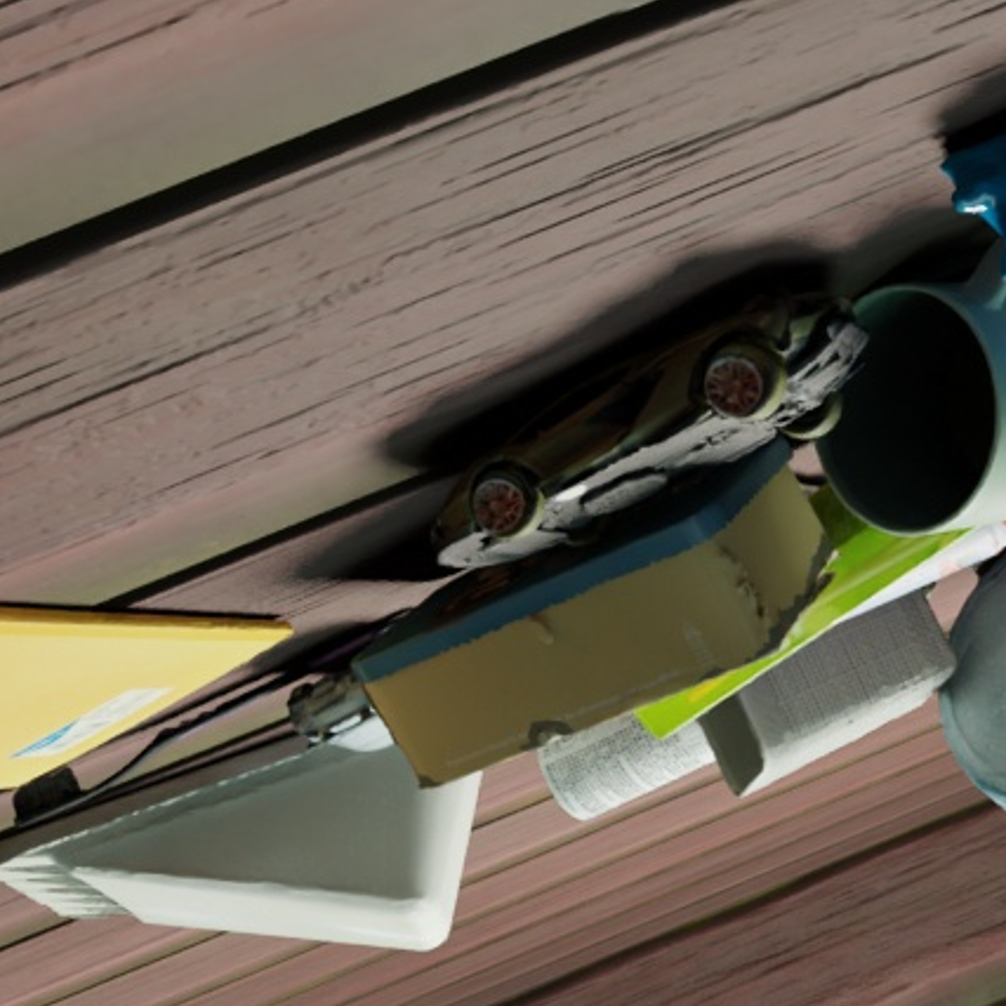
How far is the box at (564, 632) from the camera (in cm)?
77.2
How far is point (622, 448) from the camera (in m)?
0.67
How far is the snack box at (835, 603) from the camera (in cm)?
83.9
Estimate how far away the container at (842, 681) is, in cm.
107.8
